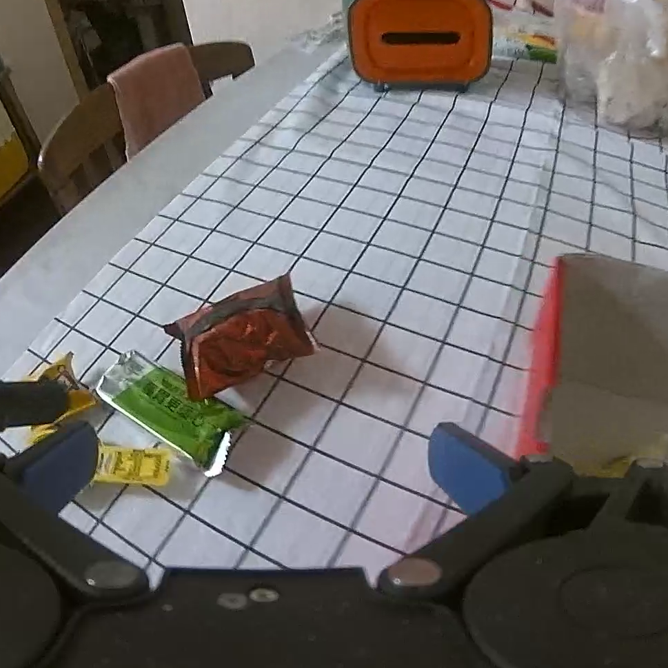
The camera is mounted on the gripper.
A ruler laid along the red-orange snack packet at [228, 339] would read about 9 centimeters.
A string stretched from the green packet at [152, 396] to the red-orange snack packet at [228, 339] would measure 7 centimeters.
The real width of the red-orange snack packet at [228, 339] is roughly 6 centimeters.
